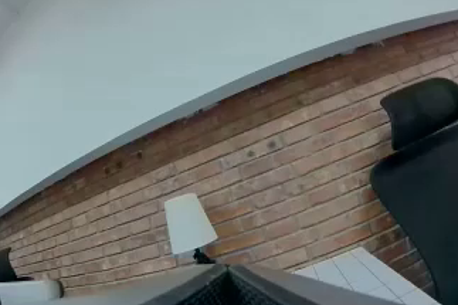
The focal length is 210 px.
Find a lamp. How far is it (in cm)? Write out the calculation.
Position in the image: (190, 231)
Edges: (168, 234), (212, 226)
Span in pixels = sqrt((212 - 168)**2 + (234 - 226)**2) = 45 px
Physical span ~ 14.3 cm
Depth = focal length * physical span / span in pixels = 210 * 14.3 / 45 = 66.7 cm
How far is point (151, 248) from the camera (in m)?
0.843
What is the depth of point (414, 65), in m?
0.683
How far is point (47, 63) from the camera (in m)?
0.908
